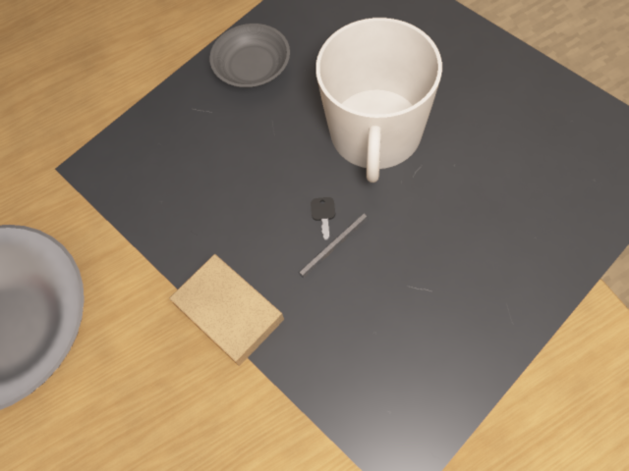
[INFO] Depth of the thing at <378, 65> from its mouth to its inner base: 8.2 cm
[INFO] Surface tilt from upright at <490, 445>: 90°
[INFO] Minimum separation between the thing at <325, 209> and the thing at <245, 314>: 7.3 cm
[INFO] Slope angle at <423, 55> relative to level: 86°
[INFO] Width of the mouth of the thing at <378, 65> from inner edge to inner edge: 9.3 cm
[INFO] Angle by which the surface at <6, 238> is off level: 57°
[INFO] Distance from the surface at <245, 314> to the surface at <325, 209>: 11.7 cm
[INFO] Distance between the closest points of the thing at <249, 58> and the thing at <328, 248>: 15.8 cm
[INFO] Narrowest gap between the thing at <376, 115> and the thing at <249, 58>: 5.9 cm
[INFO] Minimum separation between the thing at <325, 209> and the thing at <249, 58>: 12.5 cm
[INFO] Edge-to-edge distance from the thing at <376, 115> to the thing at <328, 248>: 2.8 cm
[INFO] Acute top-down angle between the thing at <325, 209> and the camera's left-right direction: 85°
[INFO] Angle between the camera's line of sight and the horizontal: 65°
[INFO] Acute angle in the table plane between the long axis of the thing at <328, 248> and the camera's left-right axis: 44°
